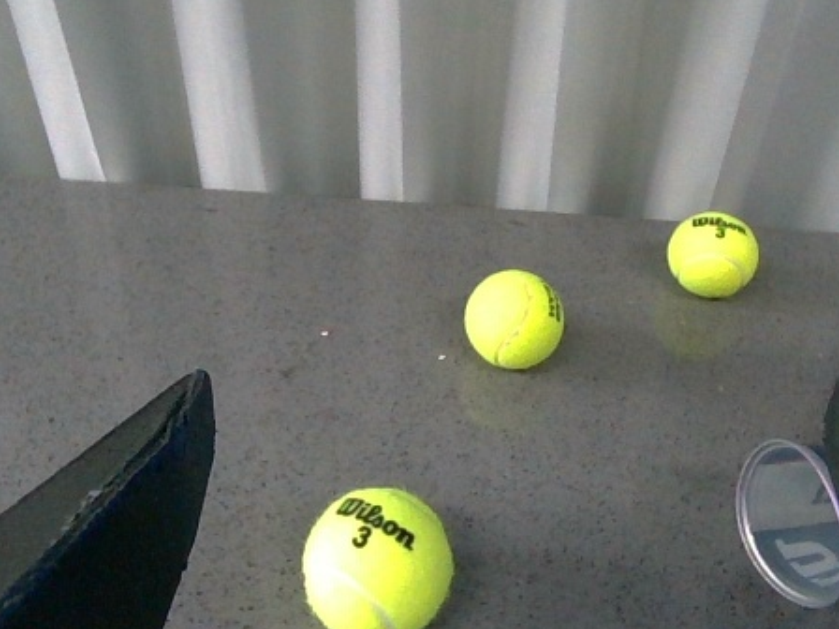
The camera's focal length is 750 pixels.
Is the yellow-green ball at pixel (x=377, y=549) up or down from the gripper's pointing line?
down
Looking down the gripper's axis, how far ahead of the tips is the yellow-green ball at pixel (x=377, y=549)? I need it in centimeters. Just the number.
13.4
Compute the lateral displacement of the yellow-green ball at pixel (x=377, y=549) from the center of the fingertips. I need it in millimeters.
left by 38
